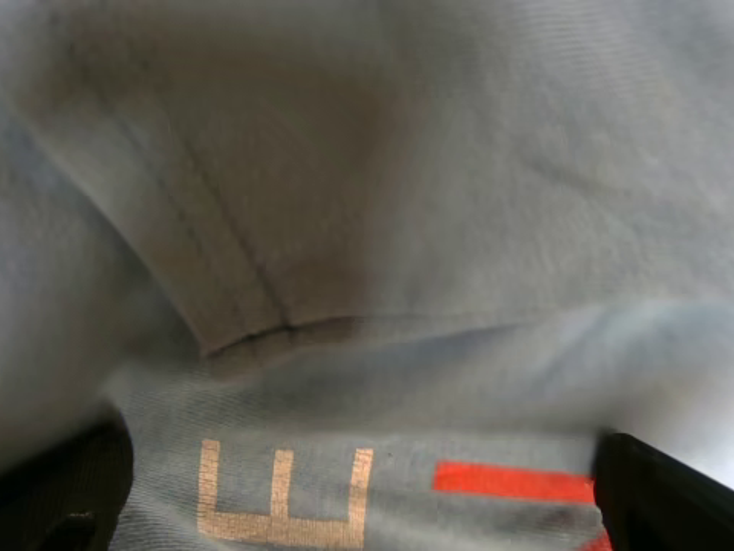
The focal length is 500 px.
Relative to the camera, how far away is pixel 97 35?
0.075 meters

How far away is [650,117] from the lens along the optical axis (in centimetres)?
8.0

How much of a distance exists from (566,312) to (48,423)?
0.329ft

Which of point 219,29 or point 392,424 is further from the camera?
point 392,424

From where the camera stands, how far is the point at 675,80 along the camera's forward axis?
0.079 meters

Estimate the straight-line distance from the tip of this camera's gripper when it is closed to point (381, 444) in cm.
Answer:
0.5

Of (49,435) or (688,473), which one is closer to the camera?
(688,473)

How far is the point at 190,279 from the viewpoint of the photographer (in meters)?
0.087

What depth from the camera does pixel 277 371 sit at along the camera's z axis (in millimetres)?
93

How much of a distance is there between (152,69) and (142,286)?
0.118 ft

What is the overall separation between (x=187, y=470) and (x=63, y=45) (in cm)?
7.9

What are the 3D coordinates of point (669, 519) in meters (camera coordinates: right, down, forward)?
(0.045, 0.037, 0.074)

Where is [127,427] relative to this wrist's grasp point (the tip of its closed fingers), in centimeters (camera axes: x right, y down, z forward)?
(-4.5, -0.4, 0.0)

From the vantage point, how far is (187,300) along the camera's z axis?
8.8 cm

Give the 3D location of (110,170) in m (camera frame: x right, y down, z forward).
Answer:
(-0.042, -0.017, 0.081)

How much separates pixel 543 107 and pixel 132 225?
0.232ft

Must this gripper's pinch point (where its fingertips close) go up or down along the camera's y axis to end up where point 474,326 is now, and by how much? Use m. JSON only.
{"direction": "up", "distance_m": 0.025}

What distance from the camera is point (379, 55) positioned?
0.076m

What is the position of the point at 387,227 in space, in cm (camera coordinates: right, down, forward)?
(0.4, -0.8, 8.5)

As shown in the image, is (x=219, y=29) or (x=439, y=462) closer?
(x=219, y=29)

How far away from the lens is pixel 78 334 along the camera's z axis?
0.089 metres

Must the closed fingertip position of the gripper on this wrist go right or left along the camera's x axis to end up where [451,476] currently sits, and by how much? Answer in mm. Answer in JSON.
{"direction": "right", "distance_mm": 18}

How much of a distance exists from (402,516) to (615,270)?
0.065 metres

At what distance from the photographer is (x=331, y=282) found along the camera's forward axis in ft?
0.288

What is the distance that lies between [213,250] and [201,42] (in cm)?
3.3
